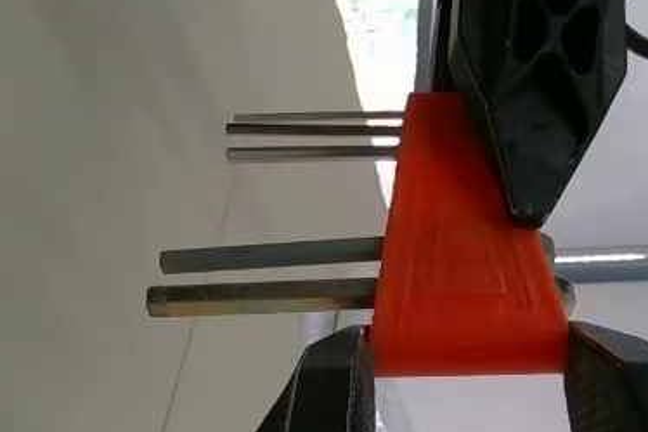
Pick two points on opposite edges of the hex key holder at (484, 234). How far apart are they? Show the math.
Physical size ≈ 2.5 cm
Edges: (385, 234), (539, 234)
Size in the image = 539 - 385 = 154 px
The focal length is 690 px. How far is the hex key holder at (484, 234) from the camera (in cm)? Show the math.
Depth = focal length × physical size / size in the image = 690 × 2.5 / 154 = 11.2 cm
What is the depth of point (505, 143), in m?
0.108
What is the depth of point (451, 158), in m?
0.124
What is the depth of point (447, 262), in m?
0.106
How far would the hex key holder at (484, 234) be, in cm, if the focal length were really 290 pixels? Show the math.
Depth = focal length × physical size / size in the image = 290 × 2.5 / 154 = 4.7 cm
